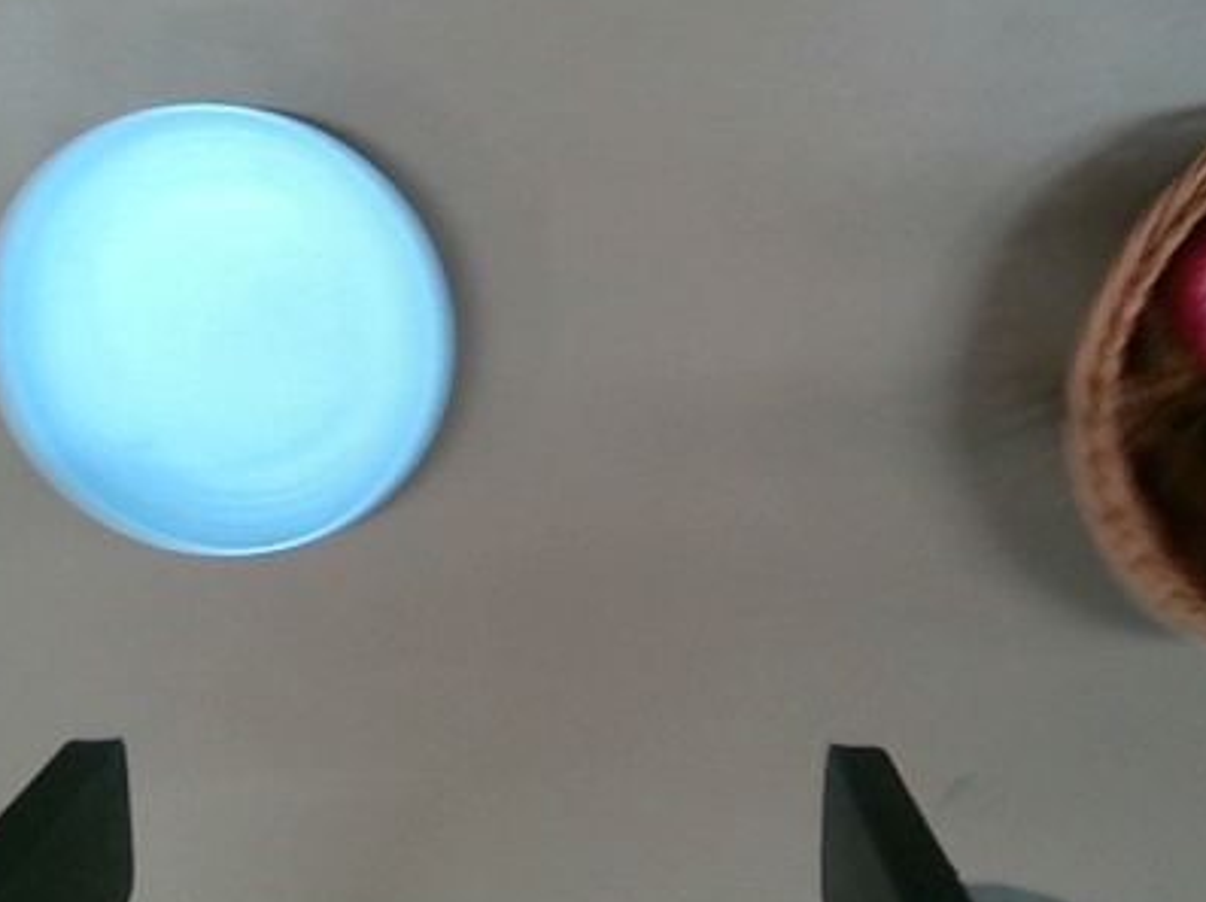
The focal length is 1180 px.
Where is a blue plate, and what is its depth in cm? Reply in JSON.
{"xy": [214, 293], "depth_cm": 52.4}
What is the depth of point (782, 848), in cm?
58.4
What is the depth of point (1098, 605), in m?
0.56
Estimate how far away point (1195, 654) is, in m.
0.56
